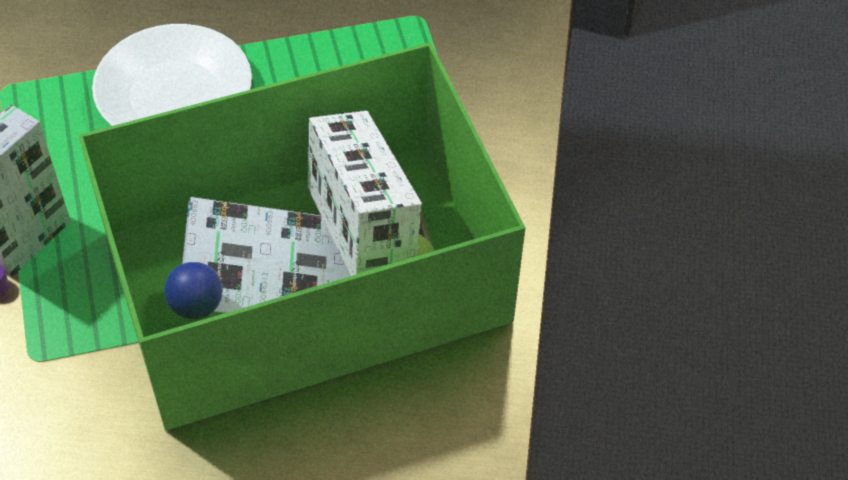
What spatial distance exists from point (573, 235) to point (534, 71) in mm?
836

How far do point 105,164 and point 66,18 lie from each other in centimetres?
36.6

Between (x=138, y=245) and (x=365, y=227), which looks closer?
(x=365, y=227)

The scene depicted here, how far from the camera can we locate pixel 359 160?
4.700 ft

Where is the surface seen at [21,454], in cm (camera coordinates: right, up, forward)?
(-40.0, -21.3, 141.1)

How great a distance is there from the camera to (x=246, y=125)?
150.3 centimetres

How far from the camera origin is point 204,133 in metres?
1.489

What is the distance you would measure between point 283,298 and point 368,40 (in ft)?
1.716

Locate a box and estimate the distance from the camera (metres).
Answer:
(361, 192), 1.387 metres

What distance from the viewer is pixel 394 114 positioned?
62.11 inches

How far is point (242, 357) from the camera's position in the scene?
137.0 cm

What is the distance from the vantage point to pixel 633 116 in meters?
2.686

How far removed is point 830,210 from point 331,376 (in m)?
1.394

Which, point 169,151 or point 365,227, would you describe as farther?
point 169,151

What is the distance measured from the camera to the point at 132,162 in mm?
1485

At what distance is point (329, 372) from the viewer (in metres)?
1.453

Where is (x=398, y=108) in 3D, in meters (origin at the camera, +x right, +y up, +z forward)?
(-0.028, 0.146, 1.572)

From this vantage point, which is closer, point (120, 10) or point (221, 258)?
point (221, 258)
